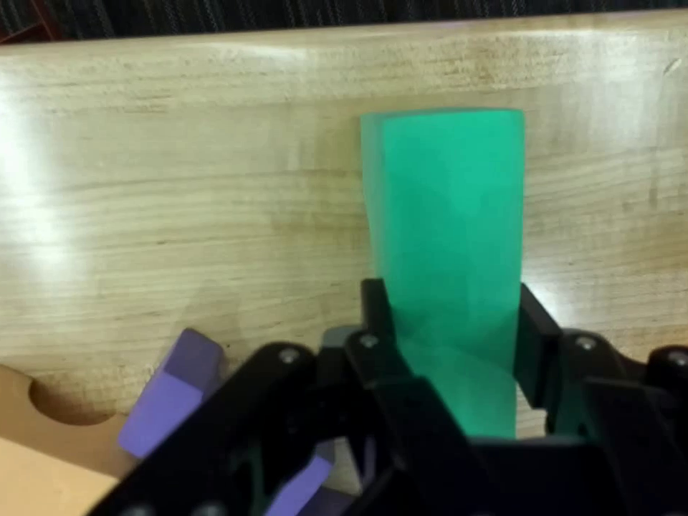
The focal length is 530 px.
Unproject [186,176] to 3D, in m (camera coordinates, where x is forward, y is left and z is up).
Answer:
(0.207, 0.061, 0.032)

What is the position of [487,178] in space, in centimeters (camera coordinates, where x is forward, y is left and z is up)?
(13.1, -3.6, 2.0)

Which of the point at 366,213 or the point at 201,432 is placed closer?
the point at 201,432

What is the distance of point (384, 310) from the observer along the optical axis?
14.4 cm

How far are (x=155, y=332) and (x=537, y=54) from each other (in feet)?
0.62

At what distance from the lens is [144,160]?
20.4 cm

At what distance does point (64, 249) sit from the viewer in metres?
0.21

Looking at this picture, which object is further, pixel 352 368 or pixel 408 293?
pixel 408 293

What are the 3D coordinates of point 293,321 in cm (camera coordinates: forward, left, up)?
(22.6, 2.2, -2.7)

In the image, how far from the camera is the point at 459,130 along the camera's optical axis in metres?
0.13

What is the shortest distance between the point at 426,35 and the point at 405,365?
13.4 centimetres

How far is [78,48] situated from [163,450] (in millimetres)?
164

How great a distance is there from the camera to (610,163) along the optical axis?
212mm

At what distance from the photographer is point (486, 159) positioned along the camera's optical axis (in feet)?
0.43

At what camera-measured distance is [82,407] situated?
234 mm

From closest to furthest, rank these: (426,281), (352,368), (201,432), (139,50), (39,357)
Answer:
(201,432)
(352,368)
(426,281)
(139,50)
(39,357)

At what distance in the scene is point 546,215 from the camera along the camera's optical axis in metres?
0.22

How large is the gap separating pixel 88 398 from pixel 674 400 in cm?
22.2

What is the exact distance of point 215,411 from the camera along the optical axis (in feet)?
0.32

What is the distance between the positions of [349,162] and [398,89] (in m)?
0.03

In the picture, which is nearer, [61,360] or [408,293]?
[408,293]

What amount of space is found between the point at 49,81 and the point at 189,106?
1.99 inches

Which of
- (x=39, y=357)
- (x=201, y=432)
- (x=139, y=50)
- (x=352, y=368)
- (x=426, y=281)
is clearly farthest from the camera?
(x=39, y=357)
